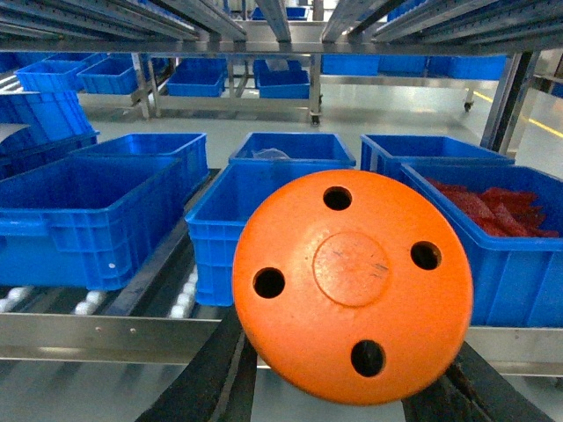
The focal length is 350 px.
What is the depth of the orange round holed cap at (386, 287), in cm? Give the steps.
Actual size ≈ 4.5 cm
Endpoints: (233, 287), (471, 287)
Size in the image = 471 − 233 = 238 px
Depth = focal length × actual size / size in the image = 350 × 4.5 / 238 = 6.6 cm
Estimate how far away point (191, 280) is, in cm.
69.4
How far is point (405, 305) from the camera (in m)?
0.065
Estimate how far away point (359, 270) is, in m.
0.065
